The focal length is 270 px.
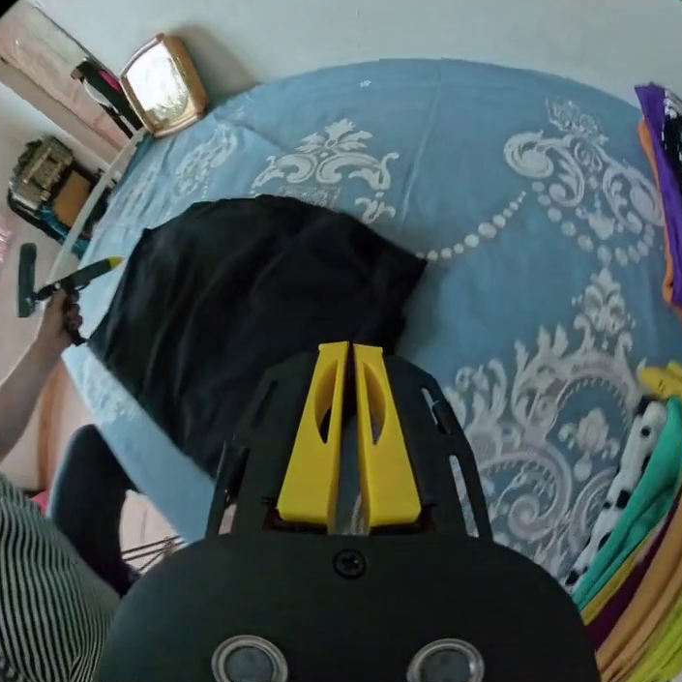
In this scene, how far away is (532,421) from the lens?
0.848 ft

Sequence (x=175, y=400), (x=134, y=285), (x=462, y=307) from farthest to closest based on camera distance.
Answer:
(x=134, y=285) → (x=175, y=400) → (x=462, y=307)

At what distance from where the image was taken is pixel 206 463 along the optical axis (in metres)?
0.386

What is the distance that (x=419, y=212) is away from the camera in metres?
0.394

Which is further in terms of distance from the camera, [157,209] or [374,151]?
[157,209]

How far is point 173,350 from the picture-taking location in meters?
0.490

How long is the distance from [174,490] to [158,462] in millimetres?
75

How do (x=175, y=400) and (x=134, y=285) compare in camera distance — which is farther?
(x=134, y=285)

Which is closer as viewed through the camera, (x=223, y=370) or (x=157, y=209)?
(x=223, y=370)

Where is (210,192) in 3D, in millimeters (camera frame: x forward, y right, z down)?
(638, -359, -410)

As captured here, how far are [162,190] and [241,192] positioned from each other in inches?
20.70

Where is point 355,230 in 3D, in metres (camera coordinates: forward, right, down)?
(0.384, 0.020, -0.163)

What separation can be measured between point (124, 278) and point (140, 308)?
201 millimetres

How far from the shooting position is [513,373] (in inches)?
11.10

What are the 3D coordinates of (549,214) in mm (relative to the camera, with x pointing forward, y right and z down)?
(313, 315, -199)

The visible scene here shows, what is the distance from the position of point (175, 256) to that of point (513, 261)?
69.1 cm

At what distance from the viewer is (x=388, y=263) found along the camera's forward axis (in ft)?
1.176

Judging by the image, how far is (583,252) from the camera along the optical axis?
0.281 metres

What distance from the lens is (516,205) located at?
33.7 cm

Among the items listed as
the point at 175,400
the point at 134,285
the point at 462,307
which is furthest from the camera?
the point at 134,285

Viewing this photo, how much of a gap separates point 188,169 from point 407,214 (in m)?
0.833

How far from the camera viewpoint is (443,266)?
354 millimetres

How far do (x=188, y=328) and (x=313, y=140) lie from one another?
502mm
